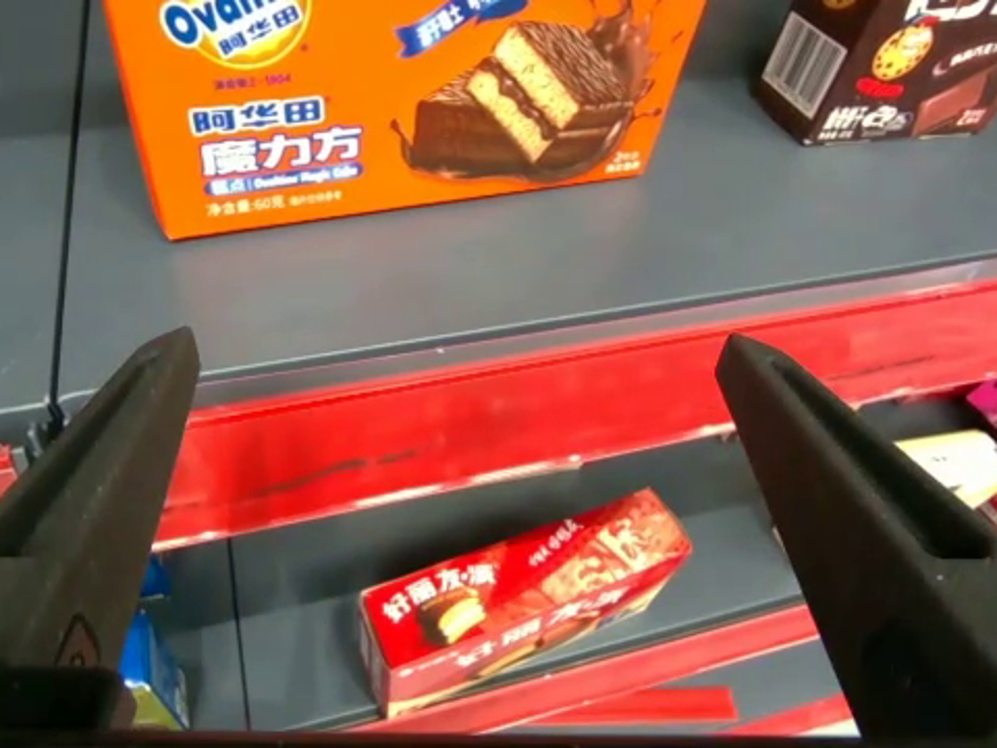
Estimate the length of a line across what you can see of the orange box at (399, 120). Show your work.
Physical size ~ 17.7 cm
Edges: (131, 120), (661, 120)
Size in pixels = 661 - 131 = 530 px
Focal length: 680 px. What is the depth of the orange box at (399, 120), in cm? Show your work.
Distance from the camera = focal length * physical size / size in pixels = 680 * 17.7 / 530 = 22.7 cm
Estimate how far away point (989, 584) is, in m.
0.072
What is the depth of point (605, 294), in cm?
22.3
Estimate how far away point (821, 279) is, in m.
0.231
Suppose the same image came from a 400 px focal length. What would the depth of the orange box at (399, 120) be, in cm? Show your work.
Distance from the camera = focal length * physical size / size in pixels = 400 * 17.7 / 530 = 13.4 cm
